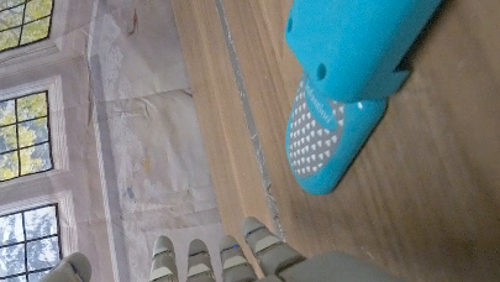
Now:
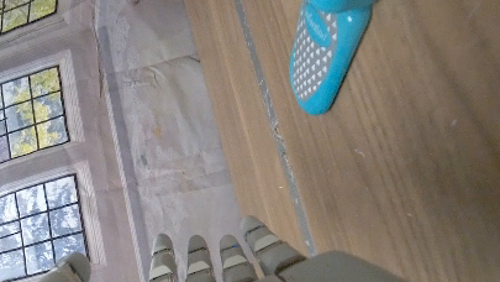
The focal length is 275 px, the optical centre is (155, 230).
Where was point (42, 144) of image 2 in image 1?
[24, 170]
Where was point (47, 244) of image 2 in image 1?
[21, 278]
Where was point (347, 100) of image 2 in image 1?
[352, 185]
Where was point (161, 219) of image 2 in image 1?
[145, 257]
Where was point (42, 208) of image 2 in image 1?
[19, 238]
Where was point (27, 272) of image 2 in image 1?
out of view
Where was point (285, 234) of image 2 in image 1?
out of view
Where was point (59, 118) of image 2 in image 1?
[44, 144]
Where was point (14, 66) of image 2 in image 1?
[1, 88]
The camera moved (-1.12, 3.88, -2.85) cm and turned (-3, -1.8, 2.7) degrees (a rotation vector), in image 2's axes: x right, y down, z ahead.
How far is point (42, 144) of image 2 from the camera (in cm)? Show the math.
Match in image 1: (24, 170)
Lens distortion: small, but non-square pixels can throw off triangulation
Estimated depth ≈ 56.7 cm
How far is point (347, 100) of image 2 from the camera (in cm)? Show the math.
Match in image 1: (352, 185)
Lens distortion: small, but non-square pixels can throw off triangulation
Estimated depth ≈ 15.8 cm
